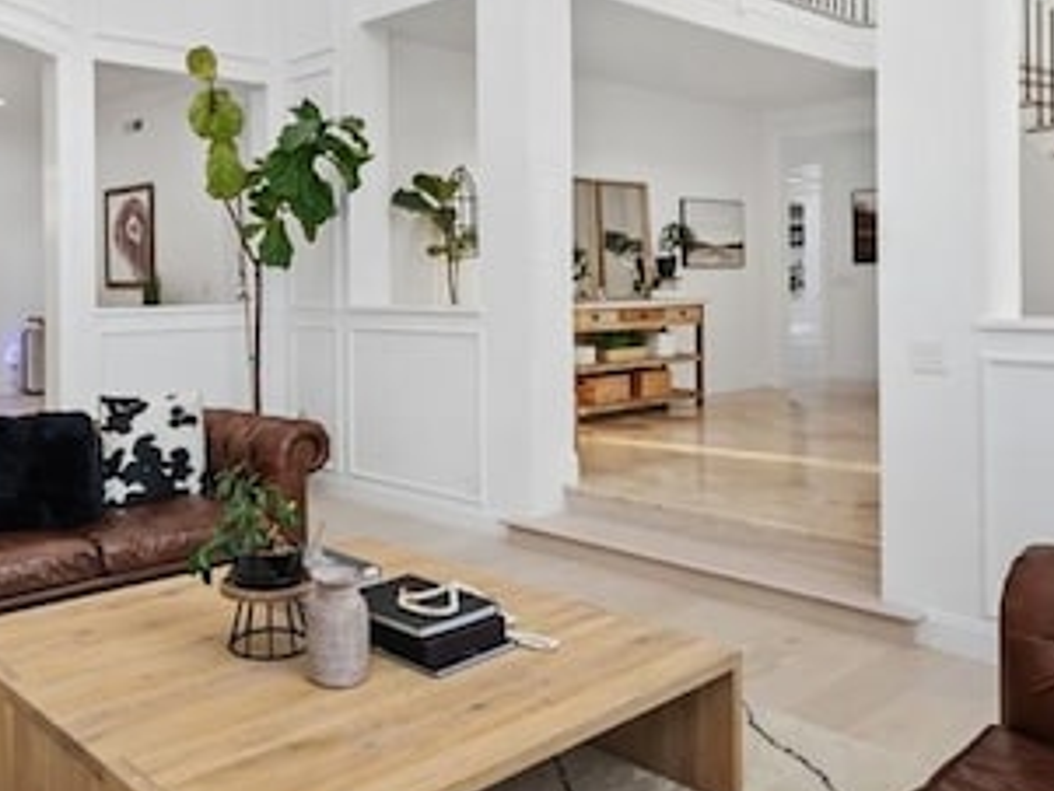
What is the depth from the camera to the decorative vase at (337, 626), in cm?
213.3
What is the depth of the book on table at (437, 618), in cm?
229.7
